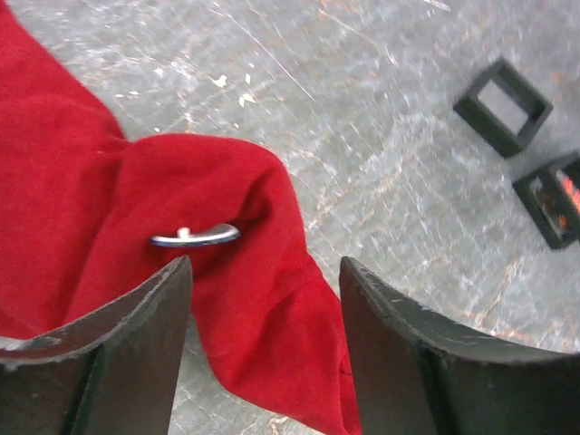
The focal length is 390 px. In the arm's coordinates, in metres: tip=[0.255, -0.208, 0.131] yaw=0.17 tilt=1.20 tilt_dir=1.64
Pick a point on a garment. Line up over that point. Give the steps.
Garment: at (28, 201)
Where the gripper would land: (242, 286)
Error right in the picture ≈ -0.115 m
Error up in the picture ≈ 0.047 m
Picture right, in the arm's axes = (cos(yaw), sin(yaw)) = (cos(0.17), sin(0.17)) = (0.986, 0.169)
Picture up, in the arm's axes = (-sin(yaw), cos(yaw)) = (-0.169, 0.986)
Move = error right * picture right + error up * picture up = -0.115 * (0.986, 0.169) + 0.047 * (-0.169, 0.986) = (-0.121, 0.027) m
Goal = tip + move = (0.255, -0.208) + (-0.121, 0.027) = (0.134, -0.181) m
Length of the move = sqrt((-0.121)^2 + 0.027^2) = 0.124 m
Lined up already (within 0.02 m)? 0.124 >= 0.02, so no
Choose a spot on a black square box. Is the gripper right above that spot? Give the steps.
Black square box: at (508, 142)
Where the gripper would land: (242, 286)
Error right in the picture ≈ 0.242 m
Error up in the picture ≈ 0.136 m
Picture right, in the arm's axes = (cos(yaw), sin(yaw)) = (cos(0.17), sin(0.17)) = (0.986, 0.169)
Picture up, in the arm's axes = (-sin(yaw), cos(yaw)) = (-0.169, 0.986)
Move = error right * picture right + error up * picture up = 0.242 * (0.986, 0.169) + 0.136 * (-0.169, 0.986) = (0.216, 0.175) m
Goal = tip + move = (0.255, -0.208) + (0.216, 0.175) = (0.471, -0.033) m
Length of the move = sqrt(0.216^2 + 0.175^2) = 0.278 m
Lined up (within 0.02 m)? 0.278 >= 0.02, so no
